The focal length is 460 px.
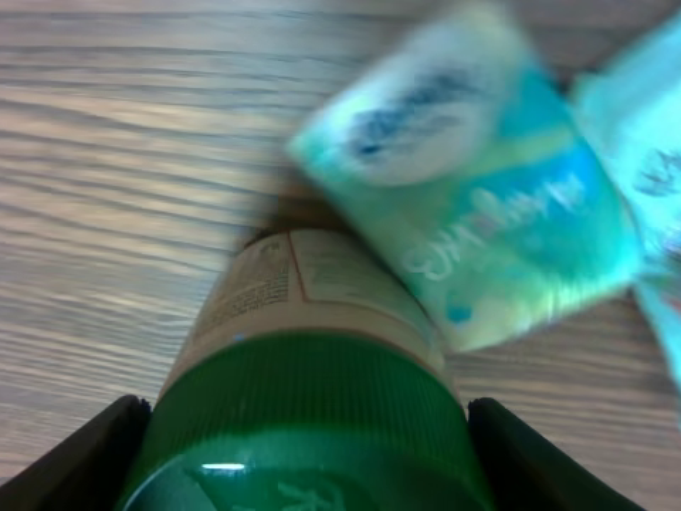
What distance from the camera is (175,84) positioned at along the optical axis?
12.4 cm

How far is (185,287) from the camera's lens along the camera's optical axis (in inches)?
6.08

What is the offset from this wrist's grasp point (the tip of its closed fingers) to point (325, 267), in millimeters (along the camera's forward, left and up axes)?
(14, -1, 32)

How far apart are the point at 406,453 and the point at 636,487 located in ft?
0.557

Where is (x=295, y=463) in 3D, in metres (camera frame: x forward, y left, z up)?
(0.063, 0.006, -0.029)

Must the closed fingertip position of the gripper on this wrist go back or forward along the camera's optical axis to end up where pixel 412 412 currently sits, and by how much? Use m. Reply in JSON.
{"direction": "back", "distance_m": 0.023}

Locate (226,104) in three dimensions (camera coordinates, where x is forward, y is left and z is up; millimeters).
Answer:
(126, 32, 42)

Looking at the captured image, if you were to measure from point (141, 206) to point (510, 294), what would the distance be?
0.110 meters

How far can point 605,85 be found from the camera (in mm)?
110

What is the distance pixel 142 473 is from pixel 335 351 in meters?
0.034

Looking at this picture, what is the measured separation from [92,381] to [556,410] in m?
0.176

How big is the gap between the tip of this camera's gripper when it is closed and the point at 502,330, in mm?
52

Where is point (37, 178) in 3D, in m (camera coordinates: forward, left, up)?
(0.139, 0.095, 0.024)

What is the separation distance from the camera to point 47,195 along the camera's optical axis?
0.142 meters

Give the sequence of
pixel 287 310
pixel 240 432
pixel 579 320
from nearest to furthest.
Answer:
pixel 240 432 → pixel 287 310 → pixel 579 320

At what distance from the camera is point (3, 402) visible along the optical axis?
0.619 feet

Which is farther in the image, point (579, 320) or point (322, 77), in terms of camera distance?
point (579, 320)

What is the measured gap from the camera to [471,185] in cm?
10.4

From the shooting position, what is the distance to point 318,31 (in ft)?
0.380

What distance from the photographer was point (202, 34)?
11.8cm

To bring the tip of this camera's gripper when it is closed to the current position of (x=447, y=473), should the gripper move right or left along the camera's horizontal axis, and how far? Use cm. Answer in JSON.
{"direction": "right", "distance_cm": 2.0}

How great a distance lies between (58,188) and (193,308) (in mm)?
58

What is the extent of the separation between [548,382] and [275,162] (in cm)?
11.8

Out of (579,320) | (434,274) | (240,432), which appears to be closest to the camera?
(240,432)

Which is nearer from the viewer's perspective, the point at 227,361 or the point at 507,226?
the point at 227,361

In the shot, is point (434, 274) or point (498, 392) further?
point (498, 392)

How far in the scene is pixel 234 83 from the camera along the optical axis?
12.3cm
